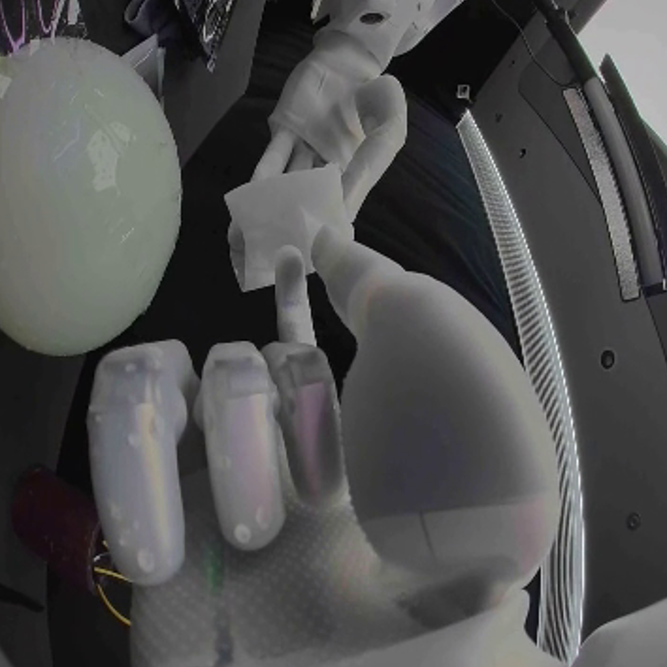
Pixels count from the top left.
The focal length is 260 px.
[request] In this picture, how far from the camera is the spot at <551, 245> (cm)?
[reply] Approximately 122.6 centimetres
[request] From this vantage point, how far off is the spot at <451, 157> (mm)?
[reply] Approximately 1825 millimetres
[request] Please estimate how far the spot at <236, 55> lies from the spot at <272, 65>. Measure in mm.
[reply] Approximately 1073 millimetres
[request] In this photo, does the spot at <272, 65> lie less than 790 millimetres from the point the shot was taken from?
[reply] No
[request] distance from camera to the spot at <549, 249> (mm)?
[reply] Approximately 1238 millimetres
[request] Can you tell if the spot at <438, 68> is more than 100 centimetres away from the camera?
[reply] Yes
